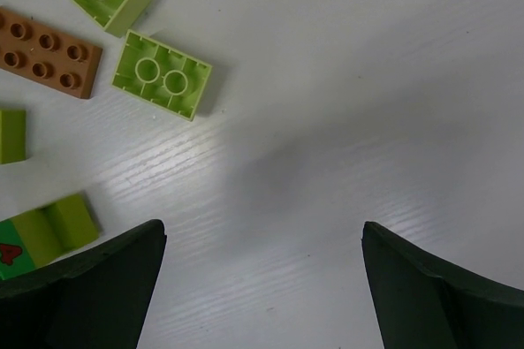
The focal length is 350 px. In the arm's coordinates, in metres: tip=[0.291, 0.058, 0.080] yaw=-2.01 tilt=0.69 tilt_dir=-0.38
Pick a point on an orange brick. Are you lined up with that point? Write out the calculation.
Orange brick: pixel (40, 50)
Going straight down, the gripper lands at: (272, 196)
Offset right in the image ≈ -0.131 m
Offset up in the image ≈ 0.086 m
Image right, in the arm's axes = (cos(yaw), sin(yaw)) = (cos(-2.01), sin(-2.01)) = (-0.425, -0.905)
Image up, in the arm's axes = (-sin(yaw), cos(yaw)) = (0.905, -0.425)
Move = offset right * image right + offset up * image up = -0.131 * (-0.425, -0.905) + 0.086 * (0.905, -0.425) = (0.134, 0.082) m
Target = tip + move = (0.291, 0.058) + (0.134, 0.082) = (0.425, 0.140) m
Length of the move = sqrt(0.134^2 + 0.082^2) = 0.157 m
Lined up (within 0.02 m)? 0.157 >= 0.02, so no
